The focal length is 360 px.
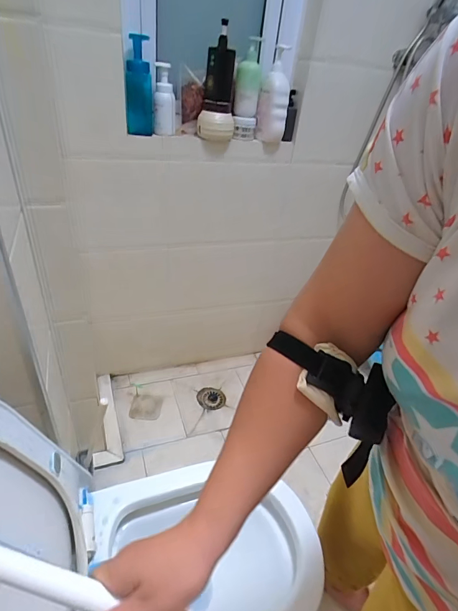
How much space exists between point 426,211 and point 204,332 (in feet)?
4.746

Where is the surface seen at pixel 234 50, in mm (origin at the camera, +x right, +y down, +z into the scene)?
(15, -742, 1035)

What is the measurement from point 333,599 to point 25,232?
1190mm

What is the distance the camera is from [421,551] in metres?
0.382

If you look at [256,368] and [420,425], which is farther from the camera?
[256,368]

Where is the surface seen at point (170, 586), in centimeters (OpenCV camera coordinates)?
(-4.4, 21.0, 26.5)

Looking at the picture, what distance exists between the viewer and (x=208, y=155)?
1180 millimetres

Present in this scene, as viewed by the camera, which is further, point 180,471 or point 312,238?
point 312,238

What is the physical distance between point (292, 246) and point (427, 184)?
1.319 metres

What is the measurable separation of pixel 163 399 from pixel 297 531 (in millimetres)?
872

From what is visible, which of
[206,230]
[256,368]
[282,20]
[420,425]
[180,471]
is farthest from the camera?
[206,230]

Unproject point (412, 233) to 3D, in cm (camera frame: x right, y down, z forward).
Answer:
(12.5, -4.9, 24.2)

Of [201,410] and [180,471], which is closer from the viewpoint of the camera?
[180,471]

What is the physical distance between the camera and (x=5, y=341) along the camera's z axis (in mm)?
636

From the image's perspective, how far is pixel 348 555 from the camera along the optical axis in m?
0.800

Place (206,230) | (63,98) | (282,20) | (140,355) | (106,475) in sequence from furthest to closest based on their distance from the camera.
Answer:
(140,355), (206,230), (106,475), (282,20), (63,98)

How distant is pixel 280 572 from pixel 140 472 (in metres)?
0.684

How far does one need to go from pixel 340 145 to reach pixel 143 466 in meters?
1.402

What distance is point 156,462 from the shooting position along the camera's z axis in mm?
1269

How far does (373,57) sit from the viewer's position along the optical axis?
124.6 cm

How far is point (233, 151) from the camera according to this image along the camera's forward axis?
1.196 metres

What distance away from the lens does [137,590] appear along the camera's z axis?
266 mm

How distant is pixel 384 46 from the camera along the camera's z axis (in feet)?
4.099
